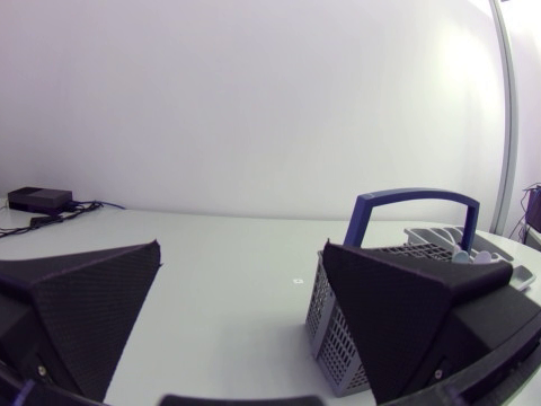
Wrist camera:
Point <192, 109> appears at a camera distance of 70 cm.
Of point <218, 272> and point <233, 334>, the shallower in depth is point <233, 334>.
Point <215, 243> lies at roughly 60 cm from the camera.
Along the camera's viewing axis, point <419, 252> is 30 cm out.
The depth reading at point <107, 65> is 60 cm.
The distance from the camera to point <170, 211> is 77 cm.
